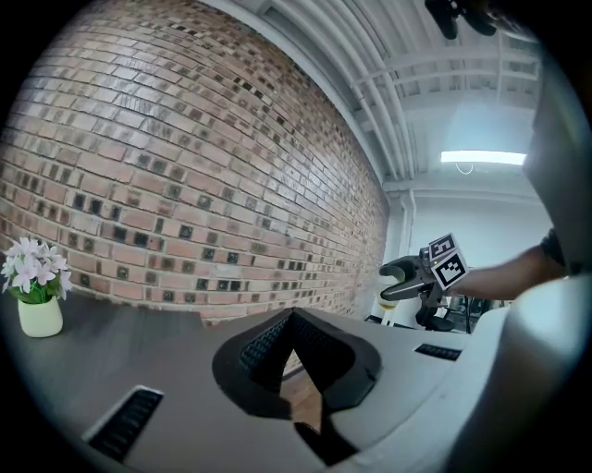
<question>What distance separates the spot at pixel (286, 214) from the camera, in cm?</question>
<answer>about 70.9 centimeters</answer>
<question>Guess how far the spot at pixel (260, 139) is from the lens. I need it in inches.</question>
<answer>about 21.9 inches</answer>
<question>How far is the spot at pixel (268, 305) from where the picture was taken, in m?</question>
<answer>about 0.685 meters</answer>
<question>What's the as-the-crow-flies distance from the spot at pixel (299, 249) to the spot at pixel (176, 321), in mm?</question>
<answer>about 656 millimeters</answer>
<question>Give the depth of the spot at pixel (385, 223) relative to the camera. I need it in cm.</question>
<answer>about 234.5 centimeters</answer>
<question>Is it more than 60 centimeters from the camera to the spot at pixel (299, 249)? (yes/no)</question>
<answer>yes</answer>
